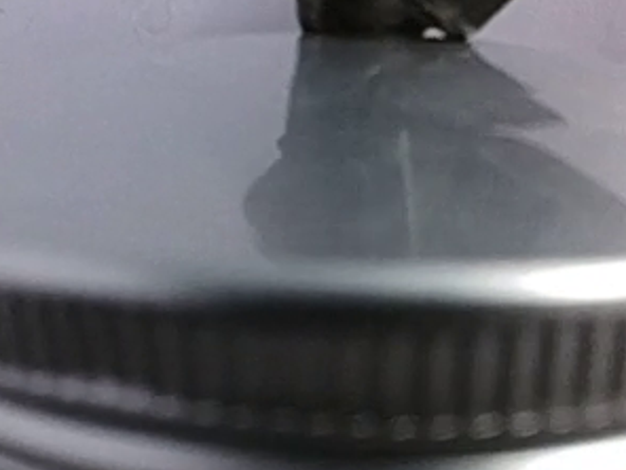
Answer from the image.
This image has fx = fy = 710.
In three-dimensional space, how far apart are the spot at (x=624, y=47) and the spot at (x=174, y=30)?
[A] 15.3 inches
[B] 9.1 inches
A
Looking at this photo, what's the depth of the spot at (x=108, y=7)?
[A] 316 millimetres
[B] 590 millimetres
B
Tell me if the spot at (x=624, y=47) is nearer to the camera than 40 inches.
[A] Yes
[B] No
A
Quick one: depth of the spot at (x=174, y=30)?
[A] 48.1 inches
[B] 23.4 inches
B
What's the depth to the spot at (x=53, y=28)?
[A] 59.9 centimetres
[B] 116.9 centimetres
A
